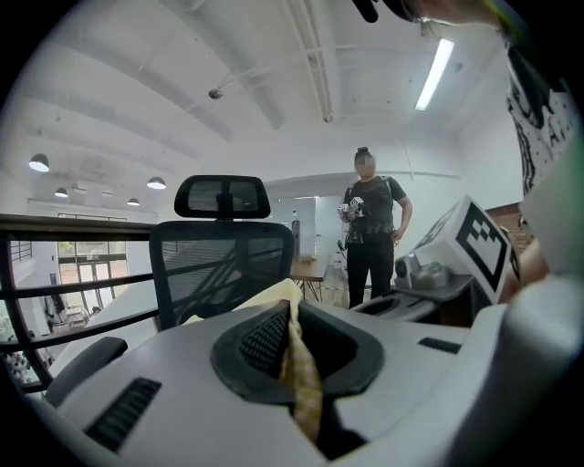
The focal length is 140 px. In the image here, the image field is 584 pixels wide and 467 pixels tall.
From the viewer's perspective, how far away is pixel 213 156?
3431 millimetres

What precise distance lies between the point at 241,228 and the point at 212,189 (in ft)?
0.639

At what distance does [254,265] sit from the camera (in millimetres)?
471

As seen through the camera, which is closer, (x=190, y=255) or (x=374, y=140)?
(x=190, y=255)

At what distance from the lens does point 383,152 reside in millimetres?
2086

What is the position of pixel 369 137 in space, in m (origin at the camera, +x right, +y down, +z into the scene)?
(1.524, -1.890, 2.146)

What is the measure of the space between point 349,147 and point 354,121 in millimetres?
642

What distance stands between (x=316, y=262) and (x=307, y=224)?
3.120 metres

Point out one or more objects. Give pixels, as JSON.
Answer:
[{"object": "person", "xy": [370, 228]}, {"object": "cloth", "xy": [297, 365]}]

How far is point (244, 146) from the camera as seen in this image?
3.074 m

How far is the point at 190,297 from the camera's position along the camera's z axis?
1.217ft

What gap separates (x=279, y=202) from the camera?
14.722 ft

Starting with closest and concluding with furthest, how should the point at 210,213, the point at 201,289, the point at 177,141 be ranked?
1. the point at 201,289
2. the point at 210,213
3. the point at 177,141

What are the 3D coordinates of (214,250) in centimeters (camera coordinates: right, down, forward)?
(-26.8, 6.0, 44.1)

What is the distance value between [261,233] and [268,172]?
2.784m

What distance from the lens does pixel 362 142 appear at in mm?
2200

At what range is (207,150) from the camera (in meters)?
3.367

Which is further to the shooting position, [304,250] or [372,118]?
[304,250]
